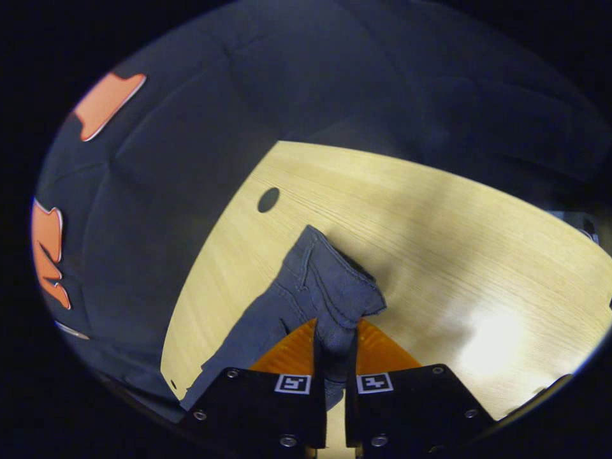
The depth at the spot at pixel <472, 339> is 99 mm.
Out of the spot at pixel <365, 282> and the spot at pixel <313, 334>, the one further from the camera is the spot at pixel <365, 282>.
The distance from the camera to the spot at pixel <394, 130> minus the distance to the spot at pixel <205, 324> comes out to 146 mm.
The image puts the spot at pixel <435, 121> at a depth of 437 mm.
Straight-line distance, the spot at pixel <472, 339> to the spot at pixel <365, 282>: 112 mm.
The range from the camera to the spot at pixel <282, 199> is 325 mm.
